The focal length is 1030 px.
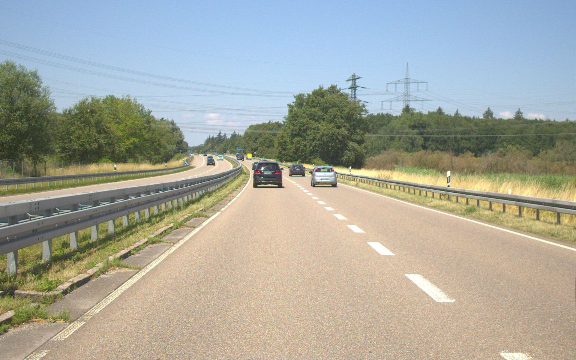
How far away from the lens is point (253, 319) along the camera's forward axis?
9918 millimetres

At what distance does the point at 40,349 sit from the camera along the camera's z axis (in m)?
8.31

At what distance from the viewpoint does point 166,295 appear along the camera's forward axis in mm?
11688

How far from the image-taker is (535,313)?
414 inches

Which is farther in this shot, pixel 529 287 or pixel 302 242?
pixel 302 242

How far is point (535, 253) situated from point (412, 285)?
5.45 m

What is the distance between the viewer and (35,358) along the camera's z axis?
7.88 meters

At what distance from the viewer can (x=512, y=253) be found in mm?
17655

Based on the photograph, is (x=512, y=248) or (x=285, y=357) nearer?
(x=285, y=357)

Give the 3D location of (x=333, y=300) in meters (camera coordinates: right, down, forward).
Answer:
(0.52, 1.36, 11.33)

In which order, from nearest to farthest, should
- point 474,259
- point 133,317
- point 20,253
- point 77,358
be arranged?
point 77,358
point 133,317
point 20,253
point 474,259

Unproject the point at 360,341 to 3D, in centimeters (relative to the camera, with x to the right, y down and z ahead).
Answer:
(63, 139, 874)

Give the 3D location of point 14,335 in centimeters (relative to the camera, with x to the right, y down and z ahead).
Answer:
(-235, 137, 892)

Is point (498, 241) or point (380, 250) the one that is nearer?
point (380, 250)

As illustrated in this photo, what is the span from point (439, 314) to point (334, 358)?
103 inches

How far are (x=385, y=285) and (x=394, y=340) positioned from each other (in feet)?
13.1

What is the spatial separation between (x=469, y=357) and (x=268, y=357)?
1.59 metres

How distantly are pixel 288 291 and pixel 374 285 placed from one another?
1.25 m

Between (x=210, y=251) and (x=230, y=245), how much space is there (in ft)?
4.18

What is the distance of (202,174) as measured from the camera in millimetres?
41469

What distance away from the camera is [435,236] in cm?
2111

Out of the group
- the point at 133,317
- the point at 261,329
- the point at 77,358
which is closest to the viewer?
the point at 77,358

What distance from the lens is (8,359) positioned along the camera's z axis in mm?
7911
